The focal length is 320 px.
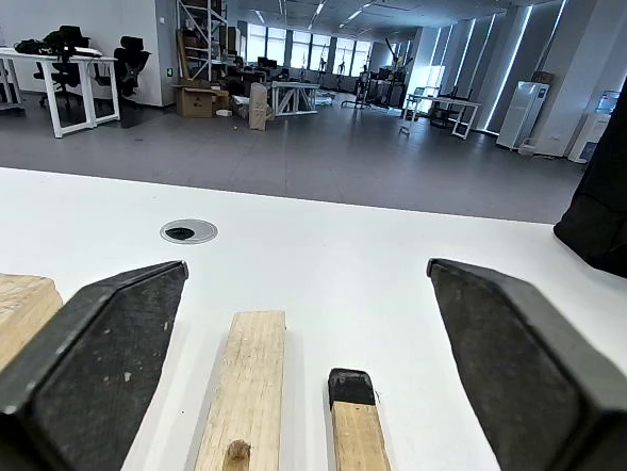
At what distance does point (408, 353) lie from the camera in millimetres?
235

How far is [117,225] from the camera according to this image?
1.113 feet

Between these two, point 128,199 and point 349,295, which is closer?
point 349,295

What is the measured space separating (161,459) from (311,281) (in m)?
0.175

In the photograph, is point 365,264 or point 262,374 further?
point 365,264

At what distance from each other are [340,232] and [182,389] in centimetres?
25.2

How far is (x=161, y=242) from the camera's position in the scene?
12.62 inches

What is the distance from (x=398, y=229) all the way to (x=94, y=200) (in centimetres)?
37.3

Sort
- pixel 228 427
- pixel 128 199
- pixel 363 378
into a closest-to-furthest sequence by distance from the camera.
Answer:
pixel 228 427 → pixel 363 378 → pixel 128 199

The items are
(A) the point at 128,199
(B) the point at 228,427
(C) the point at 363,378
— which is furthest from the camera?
(A) the point at 128,199

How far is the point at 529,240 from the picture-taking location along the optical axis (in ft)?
1.478

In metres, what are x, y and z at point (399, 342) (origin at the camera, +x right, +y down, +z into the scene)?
(0.066, 0.082, 0.244)

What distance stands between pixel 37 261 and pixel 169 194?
0.586ft

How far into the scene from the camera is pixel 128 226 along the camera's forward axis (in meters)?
0.340

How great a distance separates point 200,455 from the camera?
0.446ft

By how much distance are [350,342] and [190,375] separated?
0.366ft

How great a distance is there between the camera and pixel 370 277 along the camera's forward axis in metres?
0.317

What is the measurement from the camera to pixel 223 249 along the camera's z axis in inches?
12.76

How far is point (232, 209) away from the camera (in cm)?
41.1

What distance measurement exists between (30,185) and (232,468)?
1.409ft

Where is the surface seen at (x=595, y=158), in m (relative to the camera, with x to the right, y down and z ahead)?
(0.372, -0.101, 0.435)

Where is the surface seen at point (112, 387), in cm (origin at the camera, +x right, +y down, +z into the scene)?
(-3.9, 3.0, 6.1)
